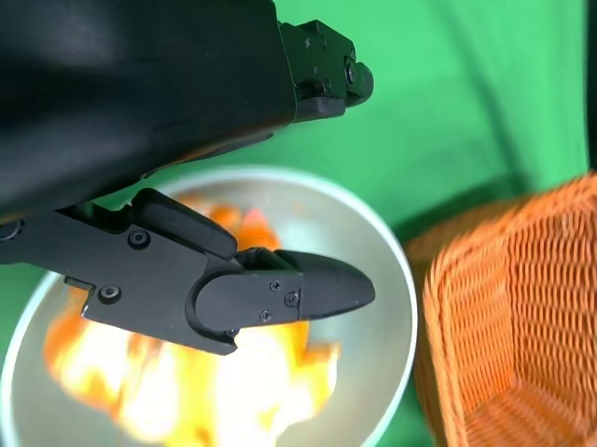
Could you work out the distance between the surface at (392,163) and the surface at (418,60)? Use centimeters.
Looks like 8.1cm.
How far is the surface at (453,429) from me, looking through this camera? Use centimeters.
Estimated at 26.7cm.
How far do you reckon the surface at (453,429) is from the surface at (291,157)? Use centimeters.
Straight line: 23.4cm.
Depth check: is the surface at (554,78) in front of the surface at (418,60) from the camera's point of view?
No
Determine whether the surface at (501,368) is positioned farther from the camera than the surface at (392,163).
Yes
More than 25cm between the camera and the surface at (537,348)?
Yes
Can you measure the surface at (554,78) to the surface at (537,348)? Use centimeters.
Just about 27.7cm.
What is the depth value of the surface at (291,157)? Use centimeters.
Roughly 26.2cm.
